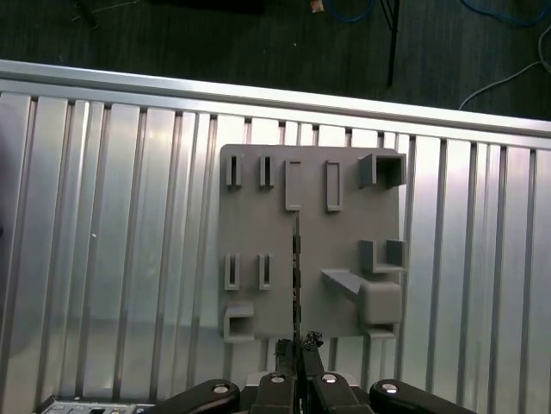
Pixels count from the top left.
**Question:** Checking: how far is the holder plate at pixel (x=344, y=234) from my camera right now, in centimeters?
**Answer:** Somewhere near 38.9 centimeters.

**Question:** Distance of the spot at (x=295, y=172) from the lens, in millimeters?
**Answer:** I'd say 378 millimeters.

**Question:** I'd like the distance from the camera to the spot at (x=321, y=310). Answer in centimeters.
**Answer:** 38.5 centimeters from the camera.

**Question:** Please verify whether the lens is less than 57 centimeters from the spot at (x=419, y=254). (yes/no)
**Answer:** yes

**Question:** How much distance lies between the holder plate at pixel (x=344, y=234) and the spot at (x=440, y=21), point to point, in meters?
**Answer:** Somewhere around 1.290 meters.

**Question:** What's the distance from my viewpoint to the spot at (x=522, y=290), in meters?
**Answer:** Roughly 0.410 meters from the viewpoint.

